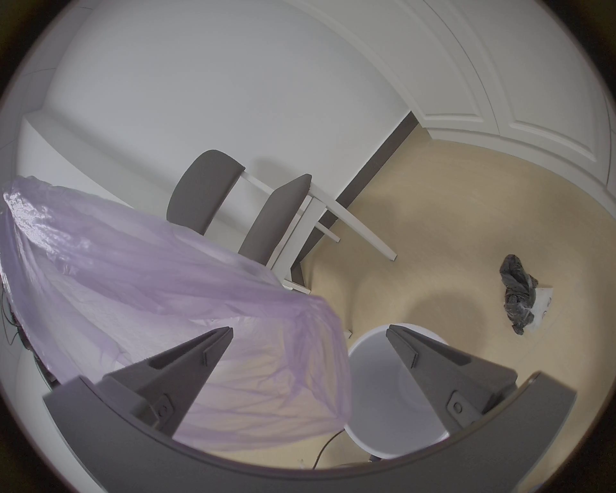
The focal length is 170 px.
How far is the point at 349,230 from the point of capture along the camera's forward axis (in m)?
0.86

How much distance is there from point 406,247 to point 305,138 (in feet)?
2.25

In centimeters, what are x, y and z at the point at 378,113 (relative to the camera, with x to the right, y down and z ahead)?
(38.0, -71.8, 69.9)

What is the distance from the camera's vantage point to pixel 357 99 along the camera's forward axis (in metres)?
0.65

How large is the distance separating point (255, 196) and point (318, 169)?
36.6cm

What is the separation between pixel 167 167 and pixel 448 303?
131.5cm

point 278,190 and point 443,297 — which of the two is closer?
point 443,297

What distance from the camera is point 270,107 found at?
2.072 ft

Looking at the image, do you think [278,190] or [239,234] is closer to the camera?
[278,190]

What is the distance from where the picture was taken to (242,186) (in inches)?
32.07

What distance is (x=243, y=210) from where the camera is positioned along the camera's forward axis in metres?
0.88

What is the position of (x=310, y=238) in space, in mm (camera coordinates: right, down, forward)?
(17, -50, 1047)

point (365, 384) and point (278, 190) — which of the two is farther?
point (278, 190)

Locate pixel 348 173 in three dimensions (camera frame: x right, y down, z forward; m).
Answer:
(0.225, -0.409, 0.871)

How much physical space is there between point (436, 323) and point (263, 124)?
1.02 metres

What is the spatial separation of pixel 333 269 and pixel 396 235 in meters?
0.35

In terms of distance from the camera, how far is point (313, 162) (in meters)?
0.81

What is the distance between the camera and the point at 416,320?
0.41 metres

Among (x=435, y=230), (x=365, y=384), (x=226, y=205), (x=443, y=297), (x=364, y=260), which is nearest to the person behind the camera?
(x=365, y=384)

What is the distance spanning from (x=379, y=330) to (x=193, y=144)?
103.7cm

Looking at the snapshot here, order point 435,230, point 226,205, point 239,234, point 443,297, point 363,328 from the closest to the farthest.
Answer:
point 443,297, point 435,230, point 363,328, point 226,205, point 239,234

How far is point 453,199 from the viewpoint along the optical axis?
0.45 meters

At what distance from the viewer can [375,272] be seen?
615mm
